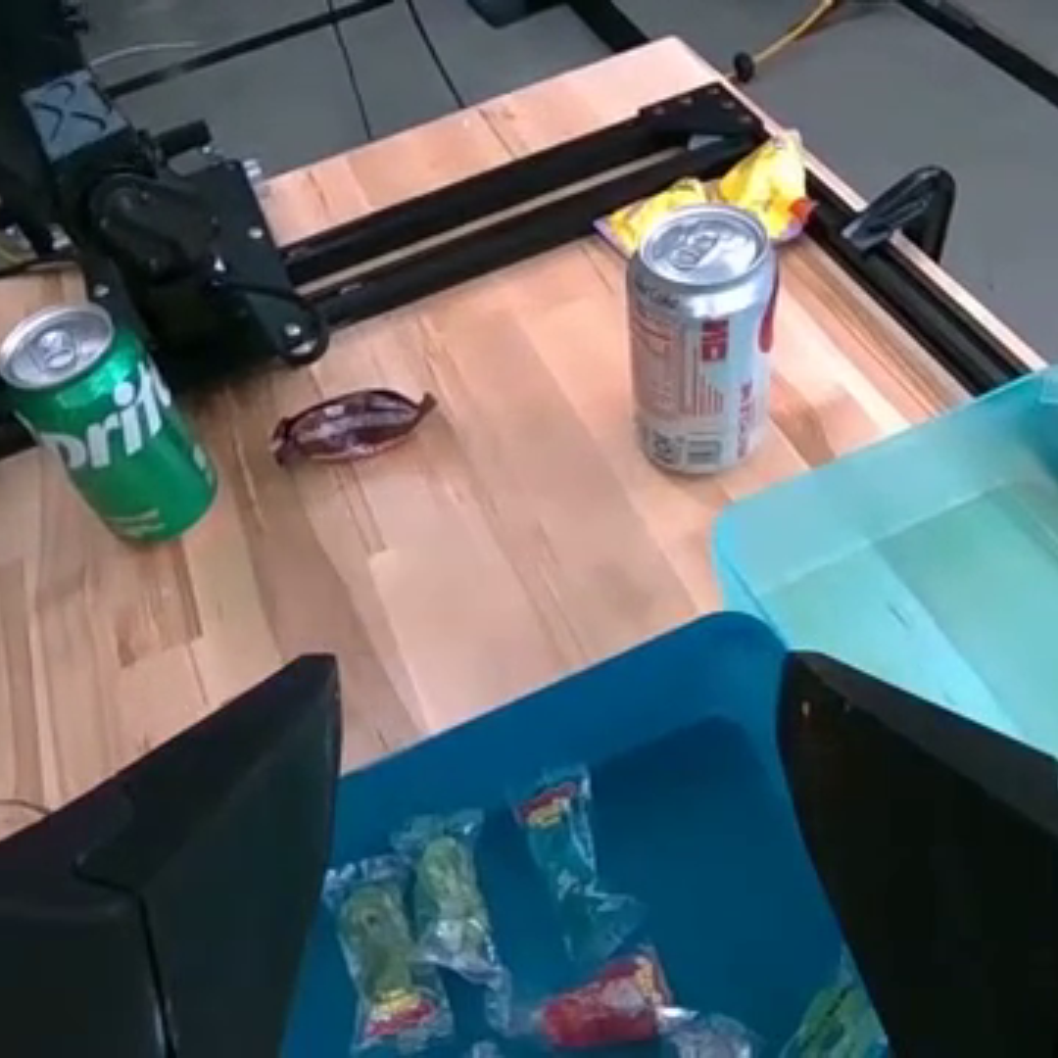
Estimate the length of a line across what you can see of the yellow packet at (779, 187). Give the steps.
True span ~ 5.1 cm
Edges: (749, 157), (807, 215)
Span in pixels = sqrt((807 - 749)**2 + (215 - 157)**2) = 82 px
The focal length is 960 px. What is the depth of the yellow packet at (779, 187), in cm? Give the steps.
Distance = focal length * true span / span in pixels = 960 * 5.1 / 82 = 59.7 cm
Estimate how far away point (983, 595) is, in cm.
42.1
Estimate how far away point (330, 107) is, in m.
2.343
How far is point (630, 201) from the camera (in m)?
0.610
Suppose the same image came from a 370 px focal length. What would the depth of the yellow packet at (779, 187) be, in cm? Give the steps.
Distance = focal length * true span / span in pixels = 370 * 5.1 / 82 = 23.0 cm
